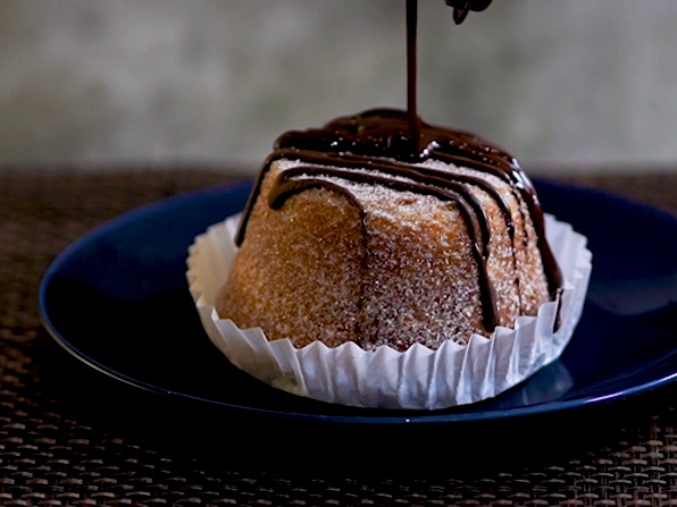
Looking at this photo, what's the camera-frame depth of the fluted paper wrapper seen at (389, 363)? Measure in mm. About 477 mm
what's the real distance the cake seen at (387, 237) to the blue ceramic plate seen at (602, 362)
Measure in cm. About 5.9 cm
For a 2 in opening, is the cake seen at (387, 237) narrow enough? No
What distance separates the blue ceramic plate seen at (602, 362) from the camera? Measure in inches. About 19.9 in
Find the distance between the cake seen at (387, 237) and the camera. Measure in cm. About 48.5 cm
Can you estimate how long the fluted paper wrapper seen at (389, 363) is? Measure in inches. About 3.1 in
